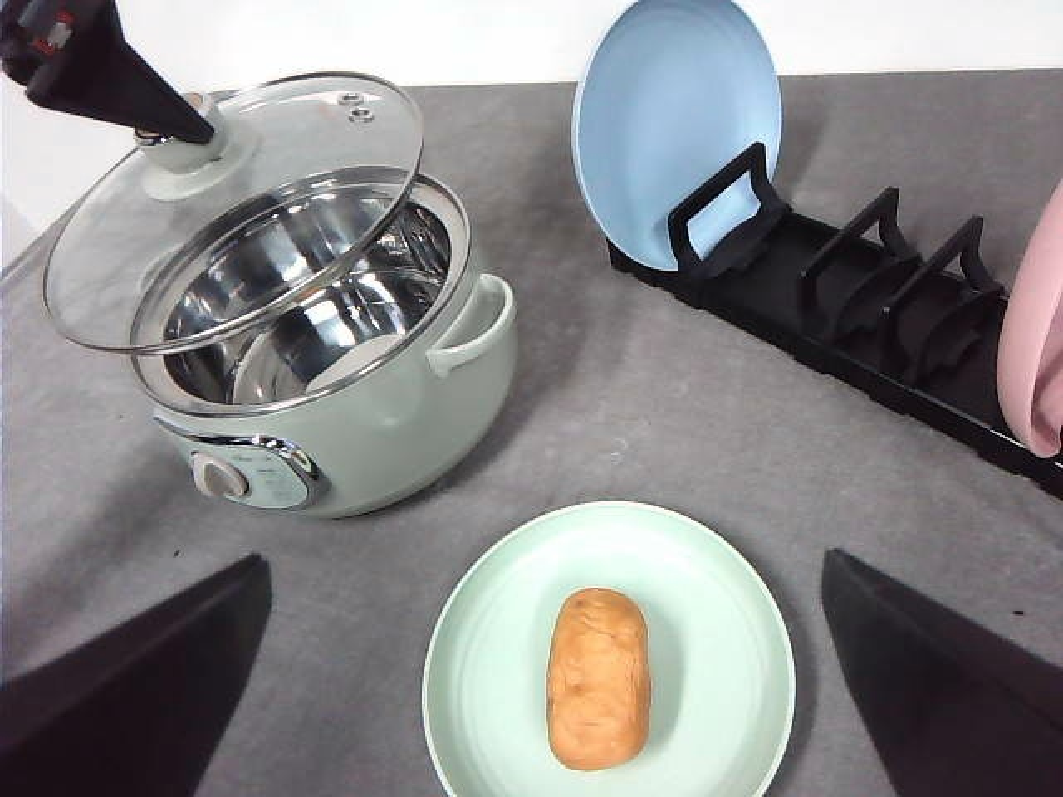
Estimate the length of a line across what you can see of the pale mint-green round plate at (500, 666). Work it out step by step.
True size ≈ 19.8 cm
Opposite edges: (429, 649), (791, 649)
Apparent size = 791 - 429 = 362 px
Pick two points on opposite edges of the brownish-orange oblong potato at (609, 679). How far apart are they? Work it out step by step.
True size ≈ 5.2 cm
Opposite edges: (547, 679), (650, 679)
Apparent size = 650 - 547 = 103 px
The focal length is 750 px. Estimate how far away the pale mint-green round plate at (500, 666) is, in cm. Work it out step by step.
Depth = focal length × true size / apparent size = 750 × 19.8 / 362 = 41.0 cm
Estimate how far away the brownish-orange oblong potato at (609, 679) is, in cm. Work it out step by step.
Depth = focal length × true size / apparent size = 750 × 5.2 / 103 = 37.9 cm
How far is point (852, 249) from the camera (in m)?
0.568
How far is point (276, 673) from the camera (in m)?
0.471
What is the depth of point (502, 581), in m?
0.462
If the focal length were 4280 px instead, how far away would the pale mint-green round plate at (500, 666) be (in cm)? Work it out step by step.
Depth = focal length × true size / apparent size = 4280 × 19.8 / 362 = 234.1 cm
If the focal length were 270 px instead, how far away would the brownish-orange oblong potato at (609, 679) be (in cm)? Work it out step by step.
Depth = focal length × true size / apparent size = 270 × 5.2 / 103 = 13.6 cm
